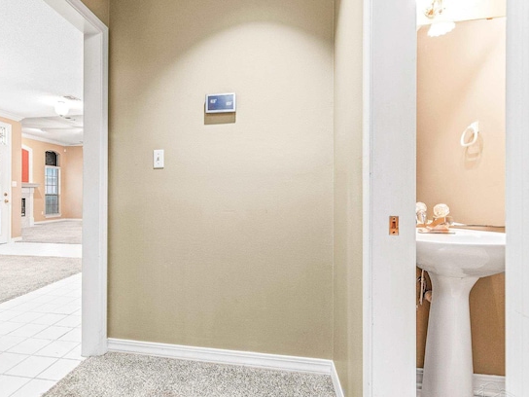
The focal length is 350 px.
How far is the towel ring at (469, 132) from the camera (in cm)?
171.6
